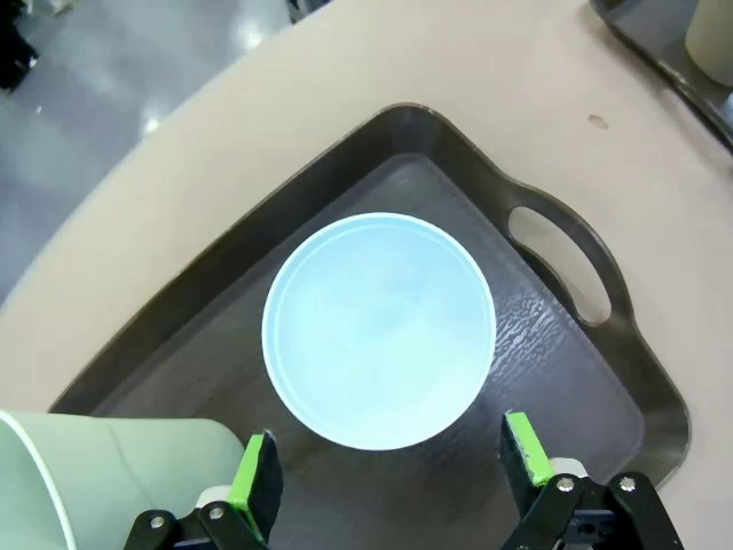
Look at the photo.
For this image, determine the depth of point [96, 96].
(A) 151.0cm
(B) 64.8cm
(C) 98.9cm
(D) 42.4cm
A

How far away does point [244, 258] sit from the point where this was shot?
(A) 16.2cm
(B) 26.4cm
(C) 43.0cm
B

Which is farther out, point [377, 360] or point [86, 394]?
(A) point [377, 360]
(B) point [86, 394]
B

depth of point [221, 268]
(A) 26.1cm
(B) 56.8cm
A

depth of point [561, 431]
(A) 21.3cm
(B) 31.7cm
A

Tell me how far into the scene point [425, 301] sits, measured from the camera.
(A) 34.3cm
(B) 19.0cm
B

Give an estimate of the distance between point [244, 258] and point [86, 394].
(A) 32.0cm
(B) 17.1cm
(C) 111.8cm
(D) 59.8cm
B

